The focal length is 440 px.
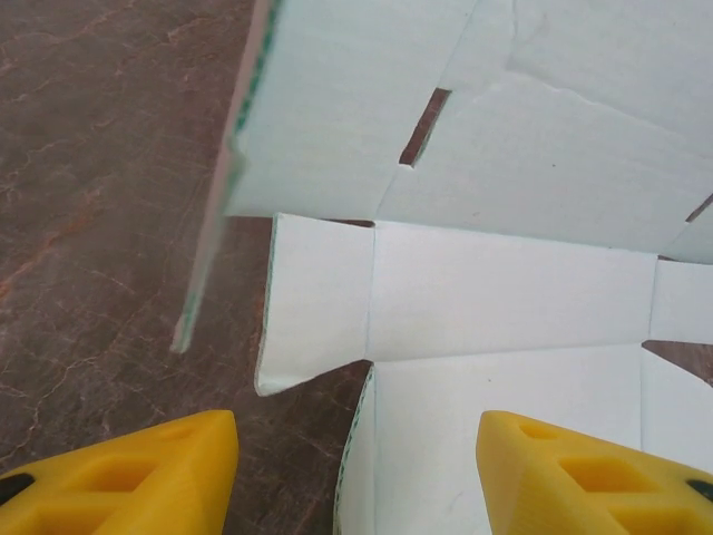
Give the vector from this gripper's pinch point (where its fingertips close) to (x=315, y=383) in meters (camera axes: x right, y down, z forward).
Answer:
(-0.017, 0.019, 0.109)

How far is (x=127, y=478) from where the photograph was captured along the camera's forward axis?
0.072 m

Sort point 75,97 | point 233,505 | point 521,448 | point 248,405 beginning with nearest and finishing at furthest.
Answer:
point 521,448 < point 233,505 < point 248,405 < point 75,97

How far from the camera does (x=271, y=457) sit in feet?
0.596

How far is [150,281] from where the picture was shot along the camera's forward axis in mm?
205

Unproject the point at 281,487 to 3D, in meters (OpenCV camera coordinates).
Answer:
(-0.028, 0.089, 0.177)

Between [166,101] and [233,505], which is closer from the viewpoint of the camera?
[233,505]

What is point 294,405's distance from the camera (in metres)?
0.195

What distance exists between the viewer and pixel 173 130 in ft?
0.830

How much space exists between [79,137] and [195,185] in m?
0.066

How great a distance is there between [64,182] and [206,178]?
0.069 meters

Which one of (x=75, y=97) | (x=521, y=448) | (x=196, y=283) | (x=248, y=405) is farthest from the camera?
(x=75, y=97)

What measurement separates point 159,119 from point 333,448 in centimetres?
20.5

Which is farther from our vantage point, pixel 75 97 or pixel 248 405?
pixel 75 97

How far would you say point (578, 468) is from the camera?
0.070 meters

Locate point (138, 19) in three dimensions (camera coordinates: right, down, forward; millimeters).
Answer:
(-143, -167, 292)

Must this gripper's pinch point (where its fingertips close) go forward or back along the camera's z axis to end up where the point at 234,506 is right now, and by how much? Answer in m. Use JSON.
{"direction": "forward", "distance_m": 0.076}

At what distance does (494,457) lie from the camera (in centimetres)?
8.4

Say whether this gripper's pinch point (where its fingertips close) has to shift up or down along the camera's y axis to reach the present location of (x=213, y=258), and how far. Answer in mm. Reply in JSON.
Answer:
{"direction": "up", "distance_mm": 40}

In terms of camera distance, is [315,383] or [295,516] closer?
[295,516]

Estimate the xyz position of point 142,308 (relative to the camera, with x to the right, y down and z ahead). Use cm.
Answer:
(-9.5, 1.8, 19.7)

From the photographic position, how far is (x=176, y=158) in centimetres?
24.4

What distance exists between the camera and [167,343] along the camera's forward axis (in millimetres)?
193

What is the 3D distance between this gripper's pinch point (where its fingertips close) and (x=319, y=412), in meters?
0.108

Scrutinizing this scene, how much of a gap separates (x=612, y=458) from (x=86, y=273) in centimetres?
20.9

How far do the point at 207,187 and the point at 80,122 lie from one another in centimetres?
7.8

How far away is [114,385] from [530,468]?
0.168 metres
